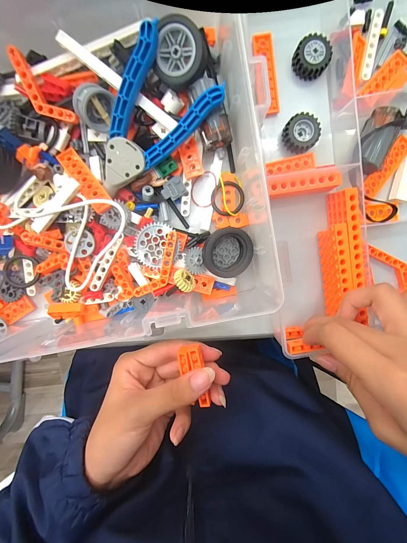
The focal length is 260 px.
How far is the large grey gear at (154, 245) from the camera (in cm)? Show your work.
Endpoints: (157, 222), (143, 265)
Actual size ~ 4.0 cm
Apparent size = sqrt((157 - 143)**2 + (265 - 222)**2) = 45 px
Depth = focal length * actual size / apparent size = 260 * 4.0 / 45 = 23.1 cm
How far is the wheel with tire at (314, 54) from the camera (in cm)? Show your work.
Endpoints: (310, 33), (310, 81)
Actual size ~ 4.1 cm
Apparent size = 81 - 33 = 48 px
Depth = focal length * actual size / apparent size = 260 * 4.1 / 48 = 22.2 cm
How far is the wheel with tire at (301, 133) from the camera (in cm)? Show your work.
Endpoints: (301, 112), (301, 153)
Actual size ~ 3.6 cm
Apparent size = 153 - 112 = 41 px
Depth = focal length * actual size / apparent size = 260 * 3.6 / 41 = 22.8 cm
